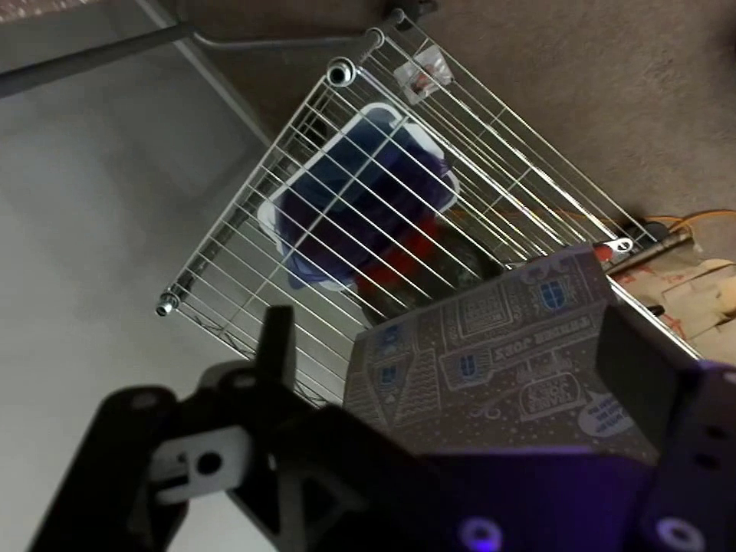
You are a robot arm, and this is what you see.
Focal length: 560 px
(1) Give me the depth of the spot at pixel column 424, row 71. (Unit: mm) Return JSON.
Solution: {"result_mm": 1299}
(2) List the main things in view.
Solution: In view are a wire shelf, a printed cardboard box, a white-rimmed bin, an orange cord, brown paper, a pale wall, a brown floor and parts of a black gripper.
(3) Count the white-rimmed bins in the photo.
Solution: There is one white-rimmed bin.
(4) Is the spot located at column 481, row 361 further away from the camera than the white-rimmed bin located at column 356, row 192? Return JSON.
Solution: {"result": false}
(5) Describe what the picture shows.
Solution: A black gripper is held over a metal wire rack with a printed box on top and a white-rimmed bin visible below through the wires, beside a pale grey wall and above a brown floor.
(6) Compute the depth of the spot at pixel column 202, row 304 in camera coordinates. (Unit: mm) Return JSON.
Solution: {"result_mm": 833}
